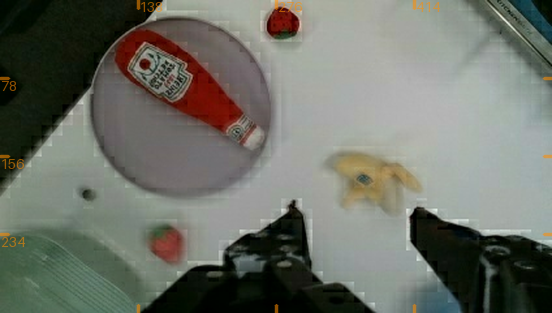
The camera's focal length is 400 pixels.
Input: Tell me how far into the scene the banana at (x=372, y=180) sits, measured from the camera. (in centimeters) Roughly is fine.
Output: 59cm.
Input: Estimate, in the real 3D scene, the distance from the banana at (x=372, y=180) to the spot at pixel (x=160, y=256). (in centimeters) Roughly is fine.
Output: 32cm.
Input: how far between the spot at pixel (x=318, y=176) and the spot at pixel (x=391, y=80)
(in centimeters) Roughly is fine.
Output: 18cm.
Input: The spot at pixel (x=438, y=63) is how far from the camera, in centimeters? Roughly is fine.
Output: 60cm.
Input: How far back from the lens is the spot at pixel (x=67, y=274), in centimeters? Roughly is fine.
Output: 57cm.
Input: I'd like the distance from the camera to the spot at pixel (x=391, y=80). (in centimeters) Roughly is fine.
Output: 60cm.
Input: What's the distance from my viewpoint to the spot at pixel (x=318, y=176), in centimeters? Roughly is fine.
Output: 59cm.
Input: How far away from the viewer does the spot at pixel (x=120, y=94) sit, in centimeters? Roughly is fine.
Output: 58cm.
